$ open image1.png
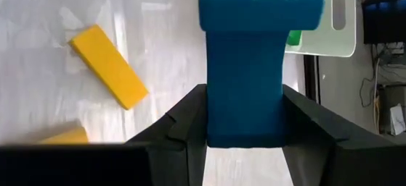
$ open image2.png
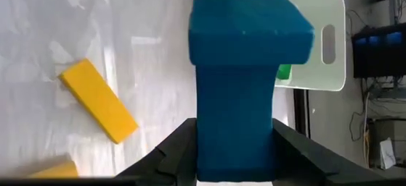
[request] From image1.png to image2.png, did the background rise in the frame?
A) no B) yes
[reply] A)
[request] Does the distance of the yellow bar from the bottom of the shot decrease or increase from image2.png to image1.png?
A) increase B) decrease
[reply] A)
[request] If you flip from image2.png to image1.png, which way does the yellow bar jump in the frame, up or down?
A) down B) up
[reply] B)
